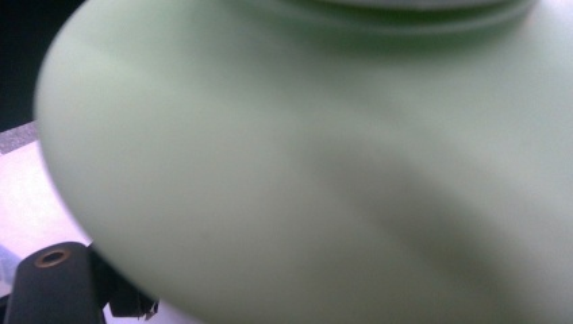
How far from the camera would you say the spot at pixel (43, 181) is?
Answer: The depth is 13.0 in.
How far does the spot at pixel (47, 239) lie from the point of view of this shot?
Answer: That's 11.2 in.
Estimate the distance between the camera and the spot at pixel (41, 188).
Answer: It's about 12.7 in away.
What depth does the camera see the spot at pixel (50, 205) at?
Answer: About 12.2 in.
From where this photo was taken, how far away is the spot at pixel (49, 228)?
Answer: Maybe 11.5 in.
